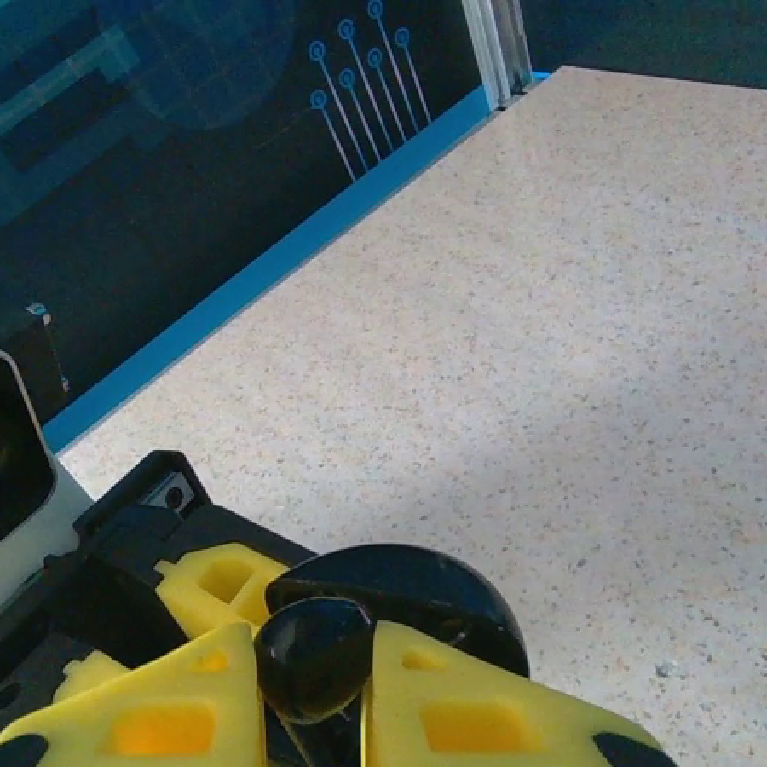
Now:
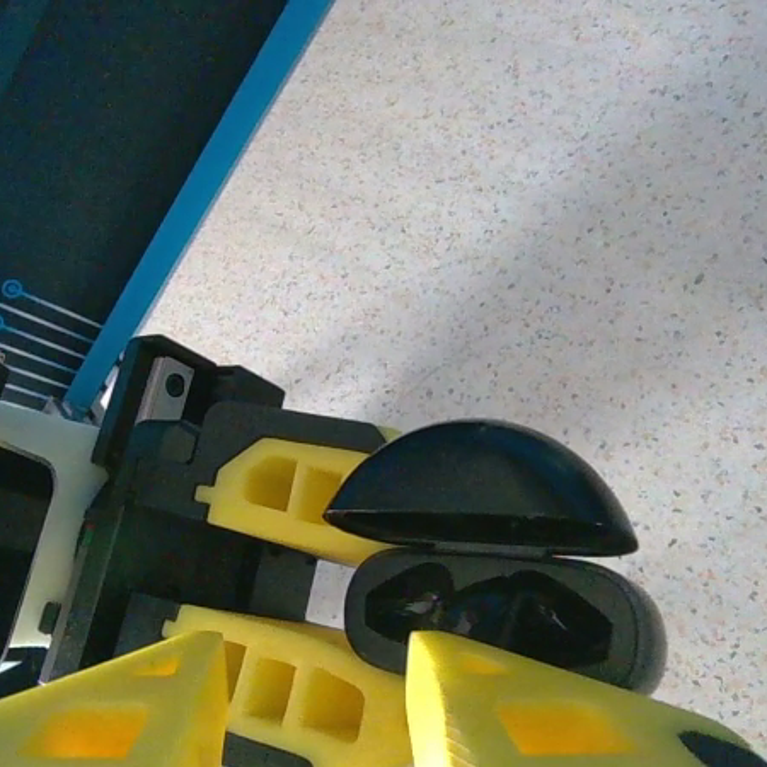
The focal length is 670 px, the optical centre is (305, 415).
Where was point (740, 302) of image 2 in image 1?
[611, 594]
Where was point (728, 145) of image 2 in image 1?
[625, 459]
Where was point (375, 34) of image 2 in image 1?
[368, 272]
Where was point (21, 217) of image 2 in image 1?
[3, 308]
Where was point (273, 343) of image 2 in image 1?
hidden
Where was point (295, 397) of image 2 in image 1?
hidden
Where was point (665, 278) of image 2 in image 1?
[554, 553]
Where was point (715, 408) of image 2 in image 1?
[572, 683]
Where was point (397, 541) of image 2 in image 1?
moved
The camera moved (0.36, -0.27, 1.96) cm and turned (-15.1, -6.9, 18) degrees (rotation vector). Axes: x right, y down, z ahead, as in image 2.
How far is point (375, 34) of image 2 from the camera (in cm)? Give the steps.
In image 1: (368, 272)
Lens distortion: small
With the camera's turn undone = (368, 272) rotated by (15.1, 6.9, -18) degrees = (377, 42)
Disparity in y = 42 - 34 = 8 px, too small to triangulate
Depth ~ 51.4 cm
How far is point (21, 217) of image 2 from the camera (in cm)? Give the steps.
In image 1: (3, 308)
Lens distortion: small
With the camera's turn undone = (3, 308) rotated by (15.1, 6.9, -18) degrees = (34, 219)
Disparity in x = 34 - 21 = 13 px
Pixels from centre = 34 - 305 = -271 px
Depth = (focal length * move right - pixels from centre * move ahead) / disparity = (670 * 0.36 - (-271) * 1.96) / 13 = (241.2 - (-531.16)) / 13 = 772.36 / 13 = 59.4 cm
